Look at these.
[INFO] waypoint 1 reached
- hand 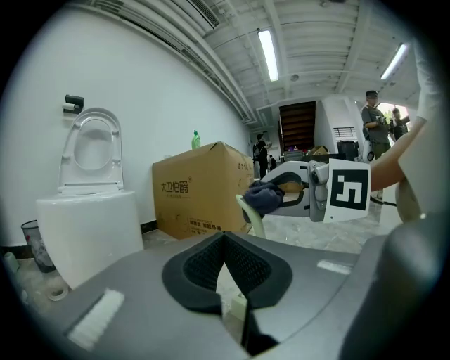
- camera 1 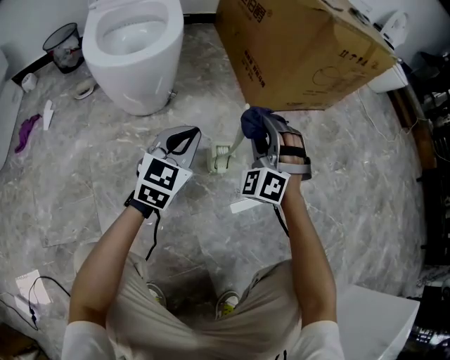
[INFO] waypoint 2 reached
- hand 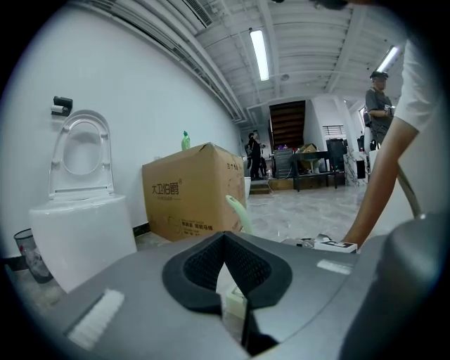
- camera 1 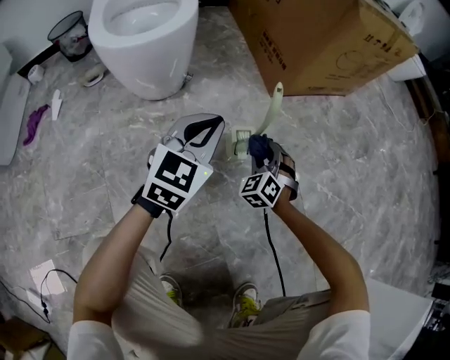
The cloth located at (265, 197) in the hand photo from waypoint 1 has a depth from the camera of 180 millimetres.
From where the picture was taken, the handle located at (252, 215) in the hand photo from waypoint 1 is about 200 millimetres away.
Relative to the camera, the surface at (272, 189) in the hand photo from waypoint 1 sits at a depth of 196 millimetres.
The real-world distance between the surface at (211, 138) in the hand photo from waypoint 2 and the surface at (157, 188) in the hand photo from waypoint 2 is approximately 1647 millimetres.
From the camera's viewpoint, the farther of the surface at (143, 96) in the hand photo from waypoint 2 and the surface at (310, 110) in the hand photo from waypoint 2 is the surface at (310, 110) in the hand photo from waypoint 2.
